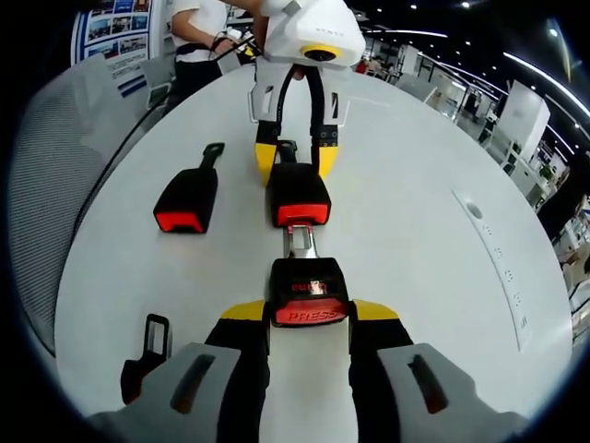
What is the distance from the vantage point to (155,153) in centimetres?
24.1

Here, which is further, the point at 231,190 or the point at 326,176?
the point at 326,176

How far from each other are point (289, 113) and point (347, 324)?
0.377 meters

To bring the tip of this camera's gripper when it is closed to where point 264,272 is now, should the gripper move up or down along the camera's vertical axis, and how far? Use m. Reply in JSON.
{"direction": "up", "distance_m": 0.021}

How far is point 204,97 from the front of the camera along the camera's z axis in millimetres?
438

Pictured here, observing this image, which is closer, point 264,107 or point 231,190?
point 264,107

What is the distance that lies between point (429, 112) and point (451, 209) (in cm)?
73.2

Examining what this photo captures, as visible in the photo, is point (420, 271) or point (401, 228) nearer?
point (420, 271)

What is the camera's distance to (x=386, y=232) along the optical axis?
18.8 cm

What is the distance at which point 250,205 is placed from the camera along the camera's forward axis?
191mm

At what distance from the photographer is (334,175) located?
237 millimetres

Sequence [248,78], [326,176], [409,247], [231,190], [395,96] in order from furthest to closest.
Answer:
[395,96]
[248,78]
[326,176]
[231,190]
[409,247]

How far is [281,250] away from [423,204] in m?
0.197

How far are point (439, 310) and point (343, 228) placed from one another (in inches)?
4.99

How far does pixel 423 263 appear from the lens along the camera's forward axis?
16.7 centimetres

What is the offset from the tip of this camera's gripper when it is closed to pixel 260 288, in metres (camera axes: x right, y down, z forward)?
(-0.035, -0.011, 0.013)

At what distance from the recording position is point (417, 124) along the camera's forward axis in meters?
0.462

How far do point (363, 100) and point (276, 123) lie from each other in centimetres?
51.4

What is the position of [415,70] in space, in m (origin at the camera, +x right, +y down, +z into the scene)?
(2.880, -3.798, 3.240)

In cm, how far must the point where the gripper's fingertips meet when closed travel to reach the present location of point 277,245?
6.1

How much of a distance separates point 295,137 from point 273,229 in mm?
183

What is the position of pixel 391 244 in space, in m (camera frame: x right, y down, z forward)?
(0.088, 0.024, 0.179)

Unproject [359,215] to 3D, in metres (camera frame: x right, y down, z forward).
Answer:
(0.059, -0.005, 0.198)

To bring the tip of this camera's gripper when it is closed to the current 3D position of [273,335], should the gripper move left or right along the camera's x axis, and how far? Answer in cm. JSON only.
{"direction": "left", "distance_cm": 2.4}

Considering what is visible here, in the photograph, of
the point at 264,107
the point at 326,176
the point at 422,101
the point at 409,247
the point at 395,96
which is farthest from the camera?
the point at 422,101

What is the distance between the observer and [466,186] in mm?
284

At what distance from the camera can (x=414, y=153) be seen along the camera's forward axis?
320 mm
